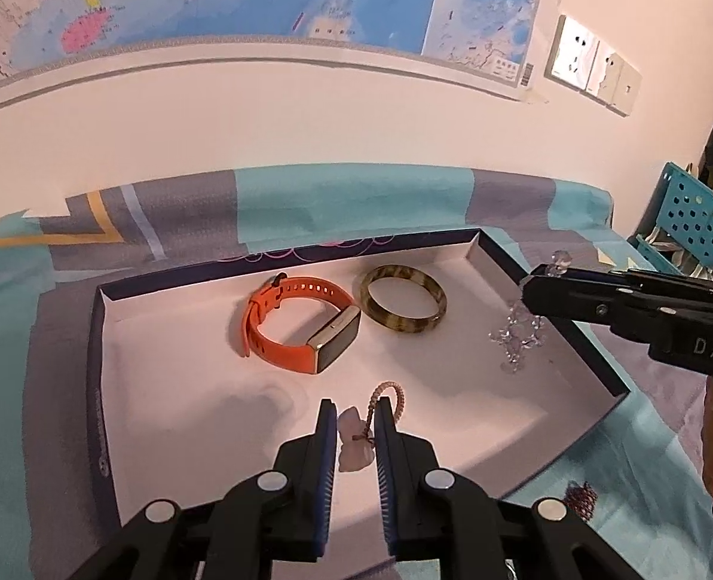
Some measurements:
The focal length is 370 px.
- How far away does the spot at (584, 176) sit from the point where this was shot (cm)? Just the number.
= 49.5
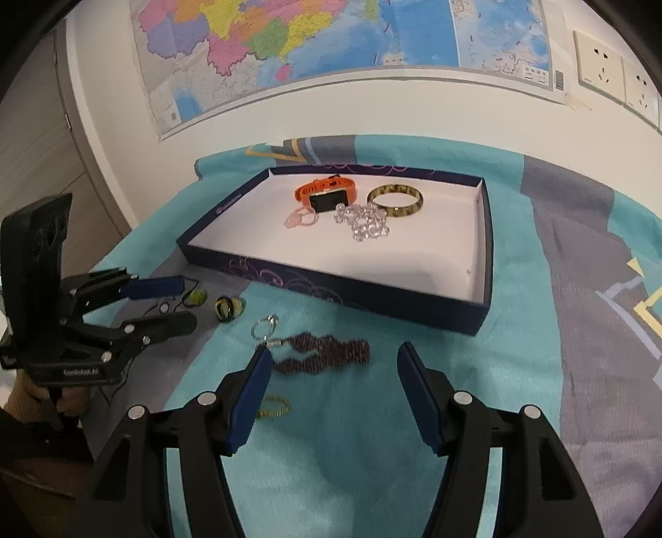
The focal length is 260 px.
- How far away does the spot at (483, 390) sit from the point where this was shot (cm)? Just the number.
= 11.8
